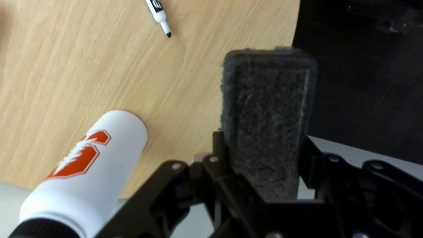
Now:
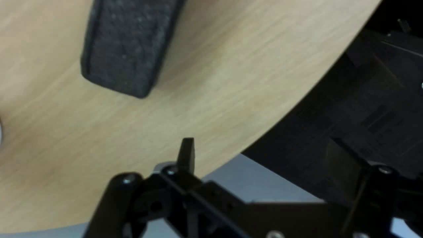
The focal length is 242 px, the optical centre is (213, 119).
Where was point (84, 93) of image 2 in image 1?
[176, 102]
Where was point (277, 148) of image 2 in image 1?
[343, 121]
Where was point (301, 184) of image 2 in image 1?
[383, 151]
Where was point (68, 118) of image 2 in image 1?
[172, 117]
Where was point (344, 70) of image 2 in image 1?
[387, 27]
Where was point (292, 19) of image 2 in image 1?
[259, 35]
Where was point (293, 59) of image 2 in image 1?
hidden
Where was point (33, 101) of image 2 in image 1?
[157, 113]
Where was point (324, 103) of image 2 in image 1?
[377, 65]
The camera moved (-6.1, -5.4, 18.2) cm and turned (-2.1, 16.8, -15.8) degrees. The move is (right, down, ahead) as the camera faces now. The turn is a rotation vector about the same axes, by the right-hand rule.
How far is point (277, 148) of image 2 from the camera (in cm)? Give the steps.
In image 1: (343, 121)
Lens distortion: small
Without the rotation = (343, 121) rotated by (2.1, -16.8, 15.8) degrees = (259, 135)
Shift in x = 259 − 277 = -18 px
Pixels from centre = 259 − 213 = 46 px
Depth = (focal length × move right − pixels from centre × move ahead) ÷ shift = (242 × (-6.1) − 46 × 18.2) ÷ (-18) = (-1476.2 − 837.2) ÷ (-18) = -2313.4 ÷ (-18) = 128.5 cm
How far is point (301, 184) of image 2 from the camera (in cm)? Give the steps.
In image 1: (383, 151)
Lens distortion: small
Without the rotation = (383, 151) rotated by (2.1, -16.8, 15.8) degrees = (282, 168)
Shift in x = 282 − 301 = -19 px
Pixels from centre = 282 − 213 = 69 px
Depth = (focal length × move right − pixels from centre × move ahead) ÷ shift = (242 × (-6.1) − 69 × 18.2) ÷ (-19) = (-1476.2 − 1255.8) ÷ (-19) = -2732 ÷ (-19) = 143.8 cm
